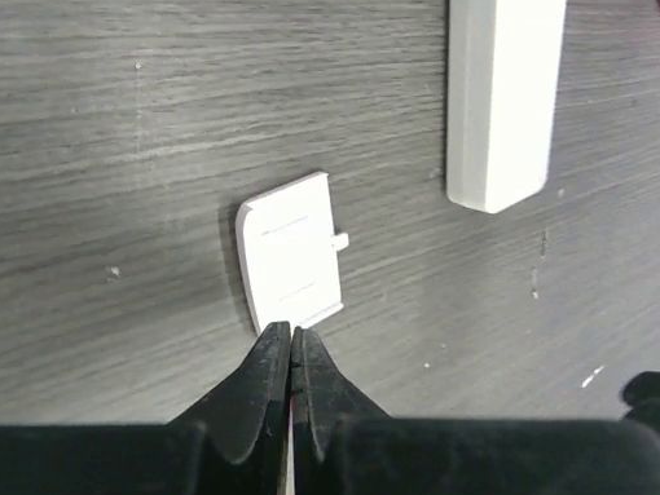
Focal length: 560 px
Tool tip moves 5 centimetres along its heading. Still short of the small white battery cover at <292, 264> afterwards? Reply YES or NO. NO
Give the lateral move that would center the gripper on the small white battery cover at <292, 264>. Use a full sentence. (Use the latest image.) Seen from the wrist camera, the small white battery cover at <292, 264> is offset from the fingertips by 0.2 centimetres to the right.
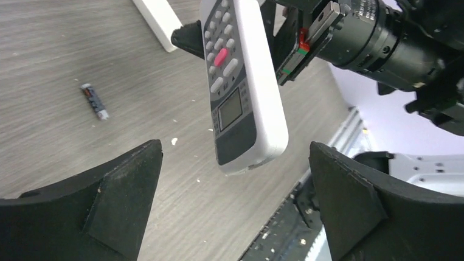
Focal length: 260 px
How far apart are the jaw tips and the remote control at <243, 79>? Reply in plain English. Distance from the fingertips to the remote control at <243, 79>: 4.2 centimetres.
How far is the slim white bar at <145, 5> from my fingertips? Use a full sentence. The gap from the gripper tips to the slim white bar at <145, 5> is around 27.5 centimetres.
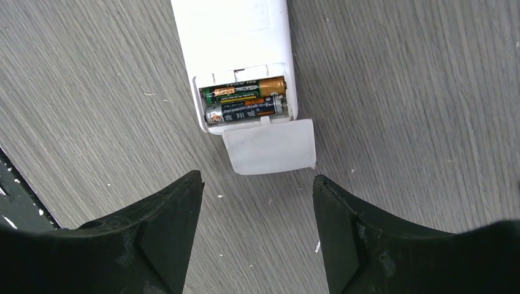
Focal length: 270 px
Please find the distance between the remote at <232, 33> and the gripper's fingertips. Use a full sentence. From the end effector fingertips to the remote at <232, 33> it is 7.6 centimetres.
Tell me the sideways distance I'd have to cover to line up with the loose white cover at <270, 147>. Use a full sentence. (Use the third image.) The left-right offset of the loose white cover at <270, 147> with respect to the end effector is 0.8 centimetres to the right.
